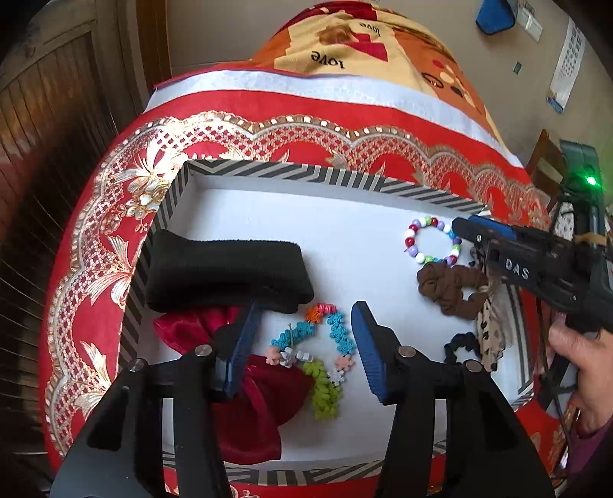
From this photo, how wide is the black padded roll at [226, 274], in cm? 4.2 centimeters
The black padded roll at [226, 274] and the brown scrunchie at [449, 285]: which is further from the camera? the brown scrunchie
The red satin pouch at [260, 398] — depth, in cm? 11.4 centimeters
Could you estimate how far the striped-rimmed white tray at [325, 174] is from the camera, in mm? 198 millimeters
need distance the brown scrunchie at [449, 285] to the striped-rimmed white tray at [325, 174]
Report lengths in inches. 5.6 inches
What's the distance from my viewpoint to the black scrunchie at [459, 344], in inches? 6.2 inches
